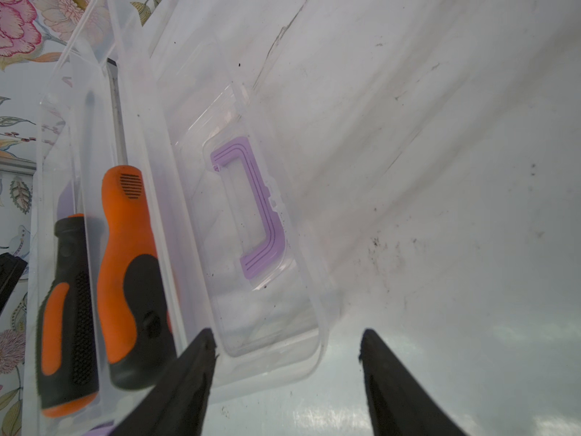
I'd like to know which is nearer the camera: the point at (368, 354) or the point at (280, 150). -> the point at (368, 354)
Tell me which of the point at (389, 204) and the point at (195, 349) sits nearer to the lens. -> the point at (195, 349)
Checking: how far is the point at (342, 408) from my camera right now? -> about 18.2 cm
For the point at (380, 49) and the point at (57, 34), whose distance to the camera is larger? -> the point at (57, 34)
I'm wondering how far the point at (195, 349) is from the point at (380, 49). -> about 21.3 cm
